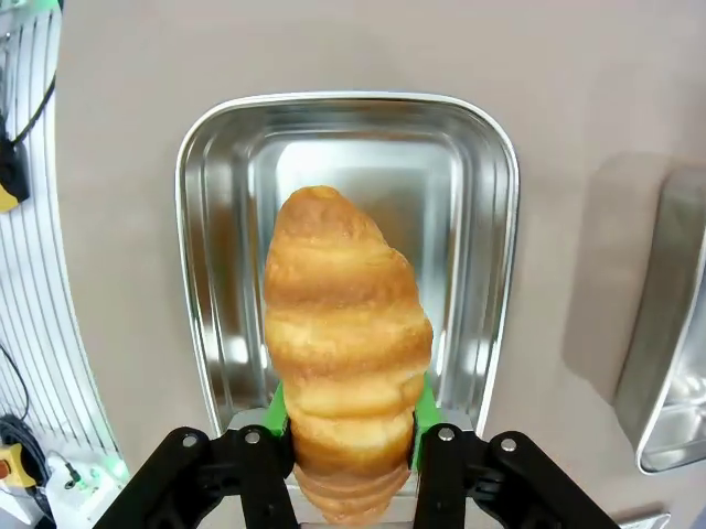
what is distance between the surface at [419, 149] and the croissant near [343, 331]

roughly 4.3 inches

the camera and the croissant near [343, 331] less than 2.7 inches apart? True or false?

false

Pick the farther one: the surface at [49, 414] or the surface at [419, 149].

the surface at [49, 414]

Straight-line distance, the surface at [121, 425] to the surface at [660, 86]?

roughly 17.0 inches

